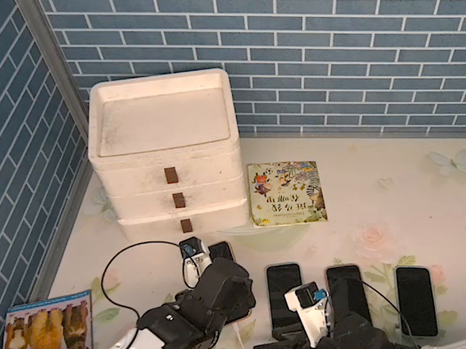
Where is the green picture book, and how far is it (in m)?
(287, 192), 1.114 m
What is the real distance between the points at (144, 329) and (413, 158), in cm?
81.0
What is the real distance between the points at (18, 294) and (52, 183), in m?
0.26
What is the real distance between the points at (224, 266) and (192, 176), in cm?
28.5
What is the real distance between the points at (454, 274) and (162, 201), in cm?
62.0
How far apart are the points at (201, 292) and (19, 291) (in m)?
0.54
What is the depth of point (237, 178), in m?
0.94
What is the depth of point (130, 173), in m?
0.87
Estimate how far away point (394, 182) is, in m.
1.14
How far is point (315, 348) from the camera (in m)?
0.73
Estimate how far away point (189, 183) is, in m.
0.92
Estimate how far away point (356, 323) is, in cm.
66.1
